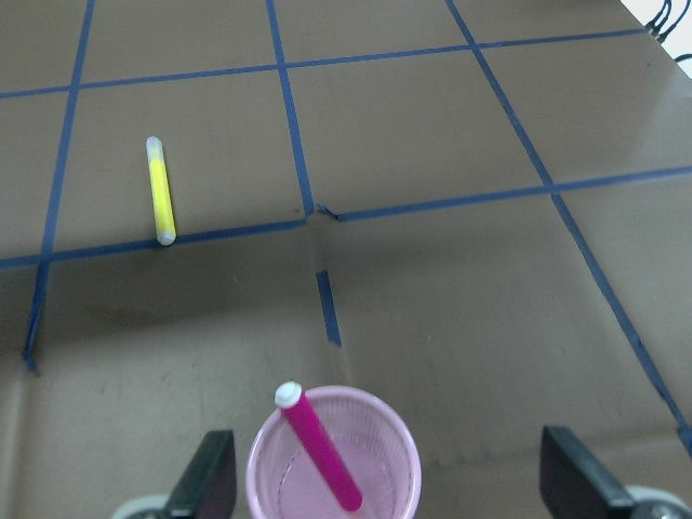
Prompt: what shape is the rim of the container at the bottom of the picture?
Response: the rim is round.

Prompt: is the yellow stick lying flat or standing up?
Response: lying flat

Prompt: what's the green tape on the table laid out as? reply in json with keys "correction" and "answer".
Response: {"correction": "the tape is blue, not green", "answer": "a grid of lines"}

Prompt: For this image, determine the depth of the spot at pixel (128,292). Roughly is fine.
Response: Approx. 0.42 metres.

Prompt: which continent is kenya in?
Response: kenya is in africa.

